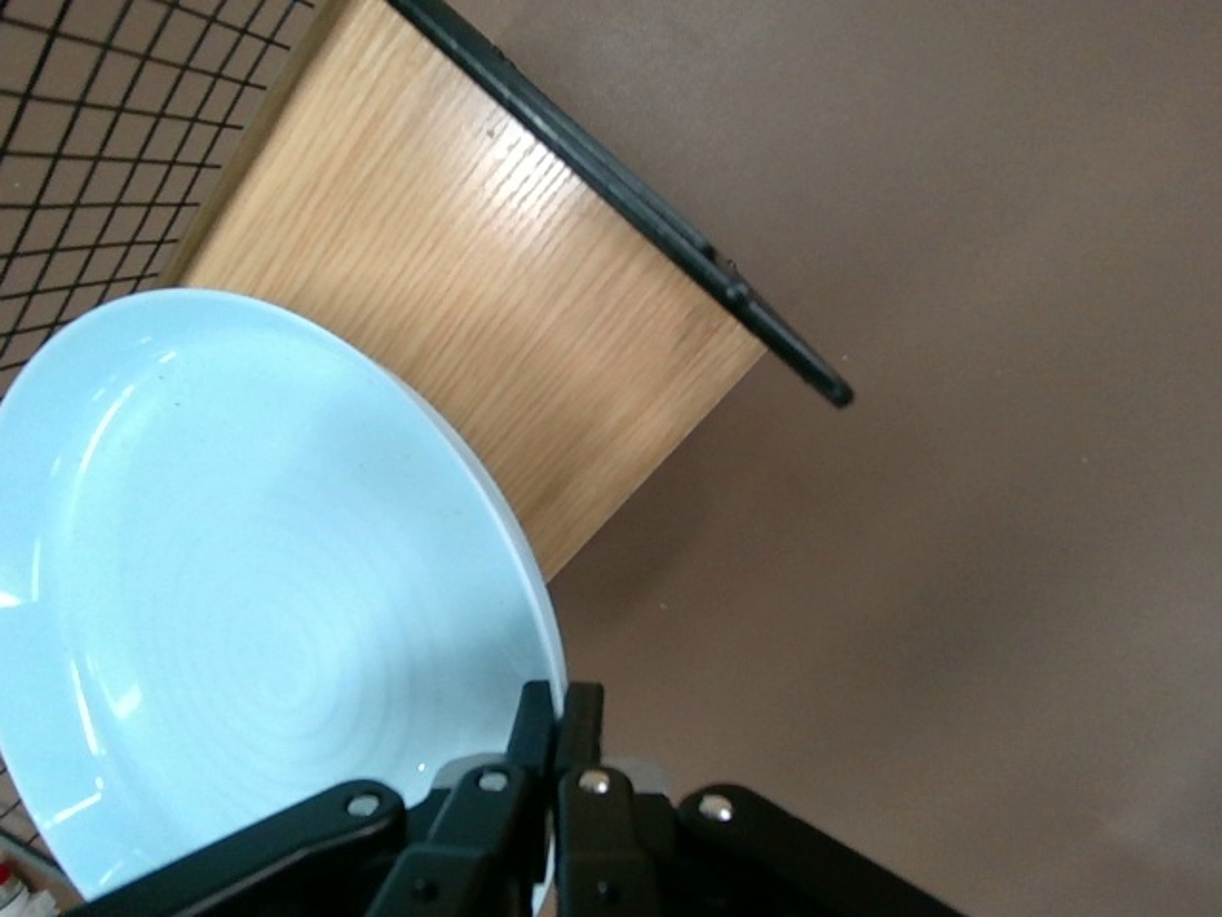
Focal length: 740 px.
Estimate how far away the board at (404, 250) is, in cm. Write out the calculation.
Physical span ≈ 14.7 cm
Edge pixels: (271, 130), (649, 472)
Span in pixels = √((649 − 271)² + (472 − 130)²) = 510 px
Distance = focal length × physical span / span in pixels = 740 × 14.7 / 510 = 21.3 cm
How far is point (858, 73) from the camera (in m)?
0.33
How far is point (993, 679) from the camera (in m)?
0.42
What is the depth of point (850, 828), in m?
0.47
